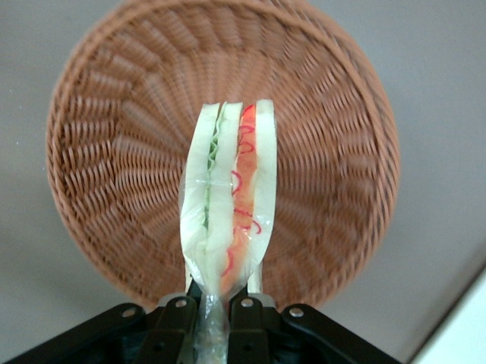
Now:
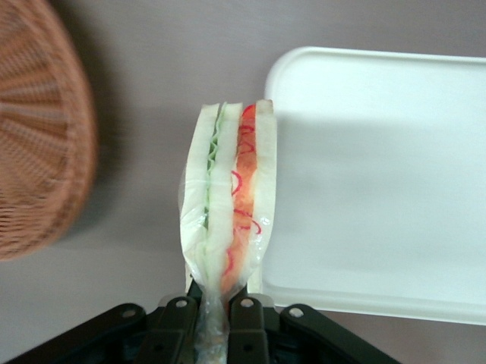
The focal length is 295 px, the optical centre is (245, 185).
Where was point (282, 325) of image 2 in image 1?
on the gripper
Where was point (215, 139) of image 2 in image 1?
moved
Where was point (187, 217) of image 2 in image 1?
moved
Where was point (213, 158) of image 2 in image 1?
moved
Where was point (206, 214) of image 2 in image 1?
moved
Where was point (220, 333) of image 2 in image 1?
moved
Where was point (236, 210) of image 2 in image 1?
moved
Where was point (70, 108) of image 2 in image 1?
[368, 240]
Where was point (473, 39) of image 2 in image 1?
out of view
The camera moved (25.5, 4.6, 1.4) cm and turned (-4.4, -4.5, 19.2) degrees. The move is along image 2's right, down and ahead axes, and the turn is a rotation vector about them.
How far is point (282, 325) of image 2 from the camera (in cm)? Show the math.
In image 1: it moves with the camera, so can't triangulate
Depth ~ 10.7 cm
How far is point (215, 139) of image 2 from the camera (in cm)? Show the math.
In image 1: it moved, so can't triangulate
Depth ~ 16.8 cm
